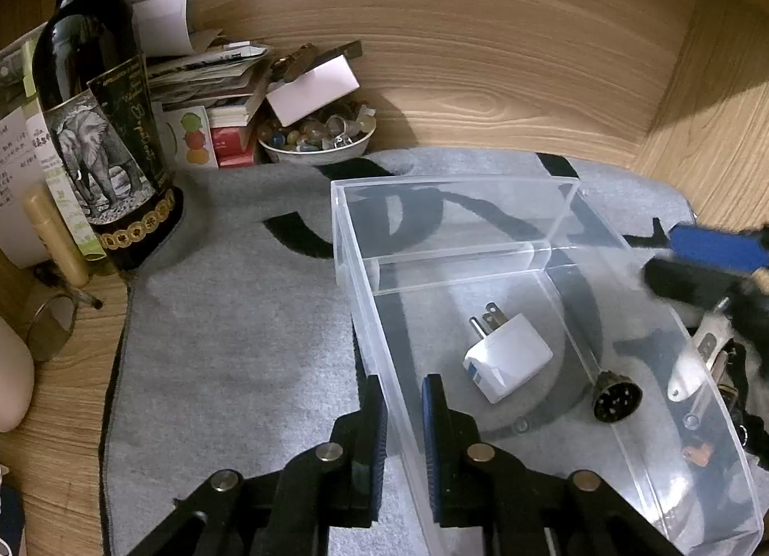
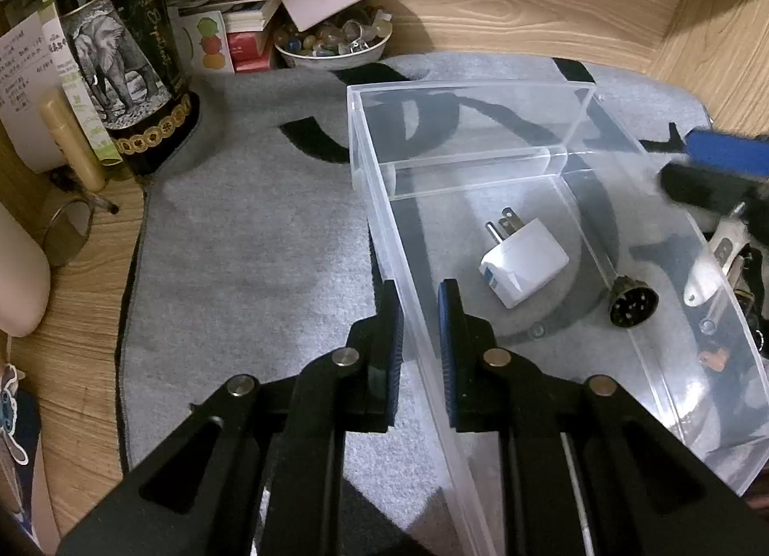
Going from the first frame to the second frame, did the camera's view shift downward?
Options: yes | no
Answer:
yes
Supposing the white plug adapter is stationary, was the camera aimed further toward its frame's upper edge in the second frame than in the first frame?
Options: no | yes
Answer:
no
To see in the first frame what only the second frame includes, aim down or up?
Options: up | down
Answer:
down
